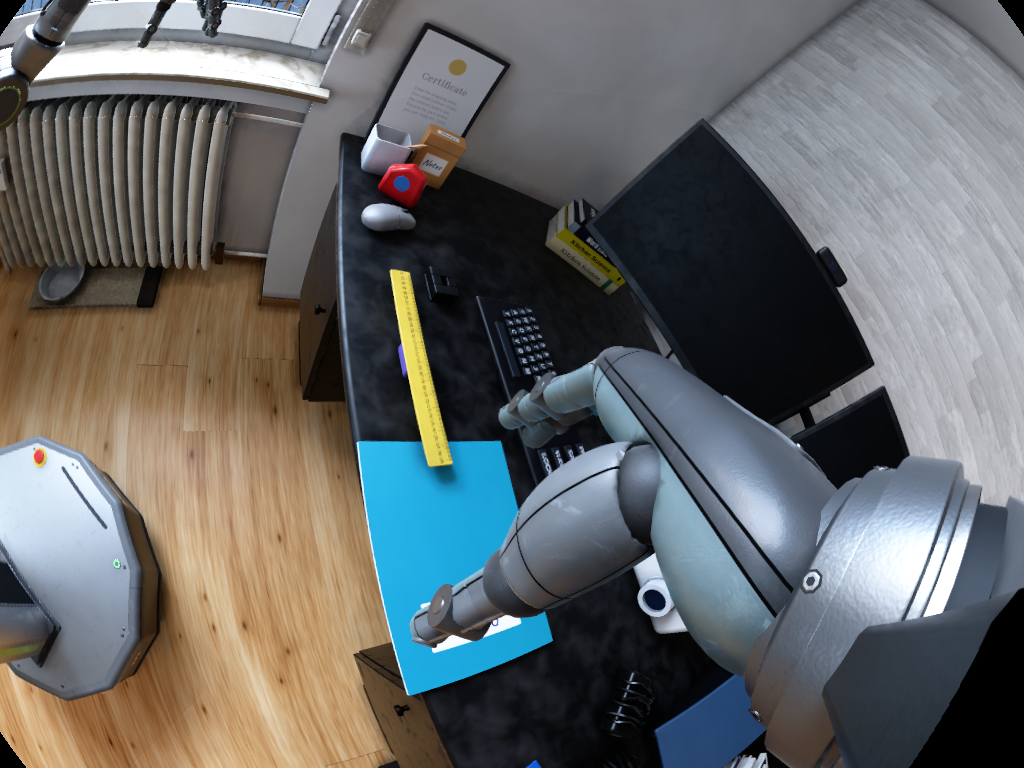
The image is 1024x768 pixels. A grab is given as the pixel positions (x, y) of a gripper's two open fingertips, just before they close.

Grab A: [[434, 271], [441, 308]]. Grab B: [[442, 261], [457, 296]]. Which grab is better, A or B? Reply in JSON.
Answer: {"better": "A", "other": "slips"}

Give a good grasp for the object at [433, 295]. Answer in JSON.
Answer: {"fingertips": [[421, 273], [456, 304]]}

